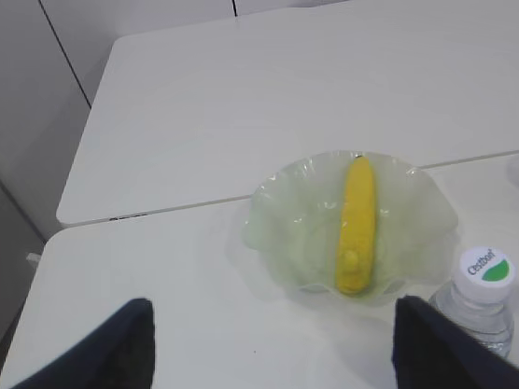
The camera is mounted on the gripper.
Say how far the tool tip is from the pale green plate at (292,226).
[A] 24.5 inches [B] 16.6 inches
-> B
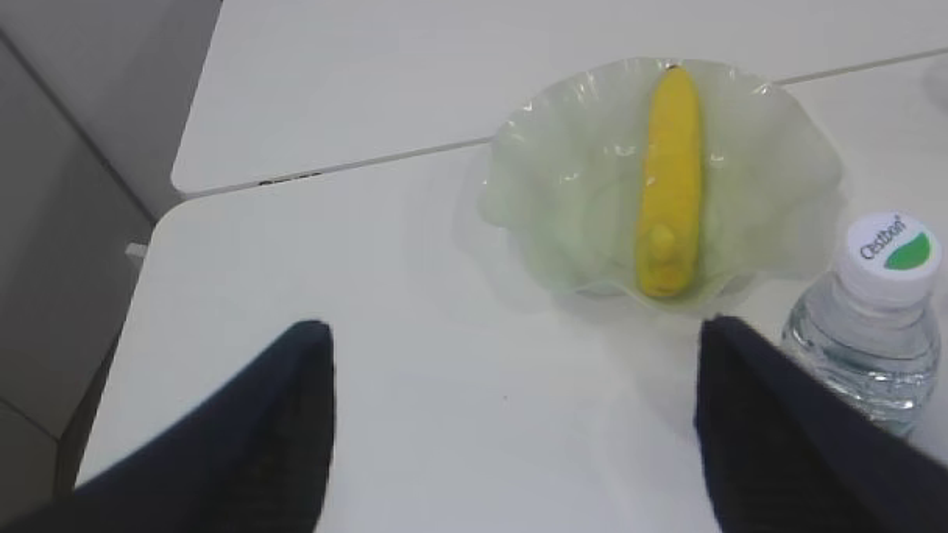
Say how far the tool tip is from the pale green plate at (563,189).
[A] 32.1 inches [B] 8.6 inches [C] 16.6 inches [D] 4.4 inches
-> C
